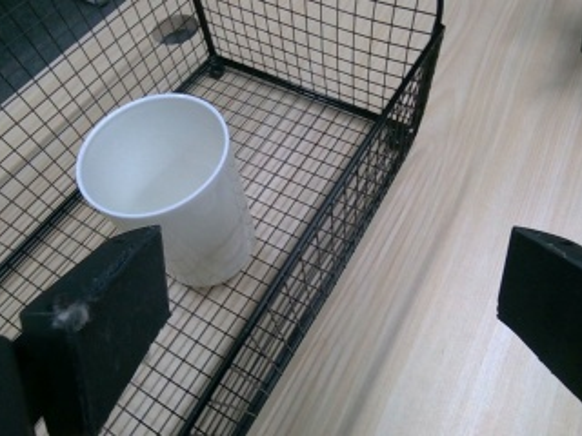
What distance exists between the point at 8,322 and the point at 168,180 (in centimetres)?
14.8

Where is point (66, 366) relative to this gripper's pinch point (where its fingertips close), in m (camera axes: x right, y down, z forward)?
(-0.045, 0.014, -0.055)

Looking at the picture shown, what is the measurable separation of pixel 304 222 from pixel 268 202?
0.107ft

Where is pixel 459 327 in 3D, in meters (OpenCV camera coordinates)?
(0.104, 0.068, 0.241)

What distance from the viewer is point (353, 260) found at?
0.269 m

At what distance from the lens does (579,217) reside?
27.0 centimetres

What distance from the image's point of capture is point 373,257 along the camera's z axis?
26.9 cm

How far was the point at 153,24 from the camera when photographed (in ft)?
1.379

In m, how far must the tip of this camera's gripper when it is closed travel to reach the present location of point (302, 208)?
0.179

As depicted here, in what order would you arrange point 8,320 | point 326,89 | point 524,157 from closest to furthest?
point 8,320
point 524,157
point 326,89

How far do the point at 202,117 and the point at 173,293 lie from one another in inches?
4.78

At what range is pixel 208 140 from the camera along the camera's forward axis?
0.720ft

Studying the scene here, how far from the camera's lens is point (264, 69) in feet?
1.210

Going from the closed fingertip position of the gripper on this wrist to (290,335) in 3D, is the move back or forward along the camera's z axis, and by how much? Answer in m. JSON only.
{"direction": "forward", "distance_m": 0.131}

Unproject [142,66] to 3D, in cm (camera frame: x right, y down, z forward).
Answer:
(-14.4, -14.8, 38.6)

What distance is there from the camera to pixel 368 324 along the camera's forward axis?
247 millimetres

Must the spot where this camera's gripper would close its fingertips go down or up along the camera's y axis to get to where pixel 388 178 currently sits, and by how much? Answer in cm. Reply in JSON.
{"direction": "up", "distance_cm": 3.7}

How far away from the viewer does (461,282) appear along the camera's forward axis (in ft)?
0.837

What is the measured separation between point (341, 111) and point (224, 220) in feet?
0.586

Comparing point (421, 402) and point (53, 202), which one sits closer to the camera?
point (421, 402)

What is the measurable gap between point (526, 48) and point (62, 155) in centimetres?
42.3

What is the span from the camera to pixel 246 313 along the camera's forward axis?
0.254 m

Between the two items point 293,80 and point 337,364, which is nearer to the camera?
point 337,364

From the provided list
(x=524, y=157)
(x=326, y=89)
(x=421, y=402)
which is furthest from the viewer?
(x=326, y=89)

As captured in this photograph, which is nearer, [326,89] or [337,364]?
[337,364]

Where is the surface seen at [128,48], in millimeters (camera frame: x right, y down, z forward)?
(-164, -172, 400)

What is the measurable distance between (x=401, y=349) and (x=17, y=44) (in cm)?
155.1
